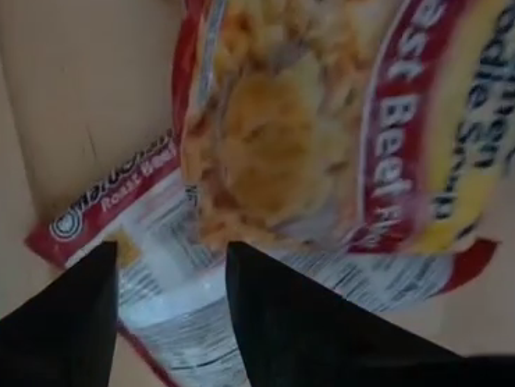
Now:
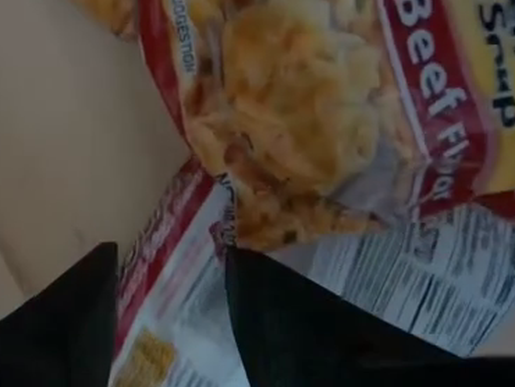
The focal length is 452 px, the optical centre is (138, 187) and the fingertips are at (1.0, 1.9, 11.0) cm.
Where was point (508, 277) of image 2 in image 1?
[410, 284]
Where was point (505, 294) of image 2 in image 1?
[401, 295]
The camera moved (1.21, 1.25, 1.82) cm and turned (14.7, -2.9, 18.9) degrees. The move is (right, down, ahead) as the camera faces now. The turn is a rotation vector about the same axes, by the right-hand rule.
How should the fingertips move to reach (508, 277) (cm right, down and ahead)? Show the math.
In image 1: (410, 284)
Lens distortion: small
Without the rotation = (410, 284) rotated by (-14.7, 2.9, -18.9) degrees = (500, 307)
Shift in y = 307 - 277 = 30 px
Pixels from centre = 307 - 187 = 120 px
Depth = (focal length · move down - pixels from centre · move ahead) / shift = (452 · 1.25 - 120 · 1.82) / 30 = (565 - 218.4) / 30 = 346.6 / 30 = 11.6 cm
Right of the camera = (x - centre x) · depth / focal length = (508 - 138) · 11.6 / 452 = 9.5 cm
Down from the camera = (y - centre y) · depth / focal length = (277 - 187) · 11.6 / 452 = 2.3 cm
From the fingertips = (right, down, depth) - fingertips = (9.5, 2.3, 11.6) - (1.0, 1.9, 11.0) = (8.5, 0.4, 0.6) cm
Between the fingers? no
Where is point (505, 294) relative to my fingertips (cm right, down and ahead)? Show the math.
In image 1: (401, 295)
Lens distortion: small
Without the rotation = (401, 295) rotated by (-14.7, 2.9, -18.9) degrees = (497, 322)
Shift in y = 322 - 294 = 28 px
Pixels from centre = 322 - 187 = 135 px
Depth = (focal length · move down - pixels from centre · move ahead) / shift = (452 · 1.25 - 135 · 1.82) / 28 = (565 - 245.7) / 28 = 319.3 / 28 = 11.4 cm
Right of the camera = (x - centre x) · depth / focal length = (505 - 138) · 11.4 / 452 = 9.3 cm
Down from the camera = (y - centre y) · depth / focal length = (294 - 187) · 11.4 / 452 = 2.7 cm
From the fingertips = (right, down, depth) - fingertips = (9.3, 2.7, 11.4) - (1.0, 1.9, 11.0) = (8.3, 0.8, 0.4) cm
Between the fingers? no
